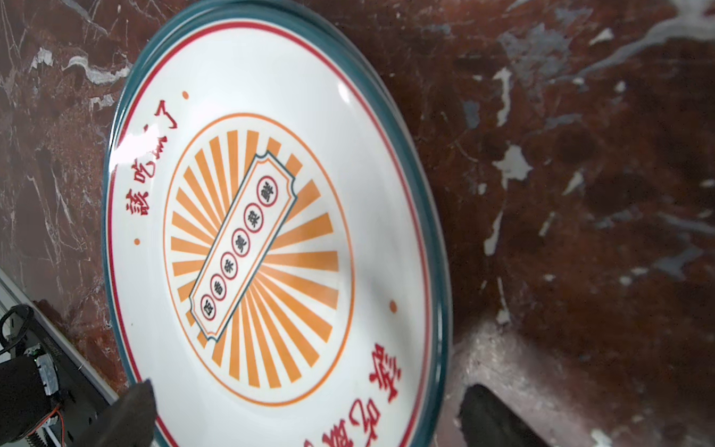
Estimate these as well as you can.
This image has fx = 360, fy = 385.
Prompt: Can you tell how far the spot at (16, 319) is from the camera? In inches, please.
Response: About 13.5 inches.

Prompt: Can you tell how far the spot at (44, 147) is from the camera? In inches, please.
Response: About 11.2 inches.

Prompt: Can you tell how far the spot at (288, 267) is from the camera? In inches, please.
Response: About 5.9 inches.

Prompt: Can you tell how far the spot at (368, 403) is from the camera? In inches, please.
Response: About 5.0 inches.

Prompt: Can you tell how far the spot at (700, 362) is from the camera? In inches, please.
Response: About 4.4 inches.

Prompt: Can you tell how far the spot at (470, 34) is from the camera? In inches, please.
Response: About 4.8 inches.

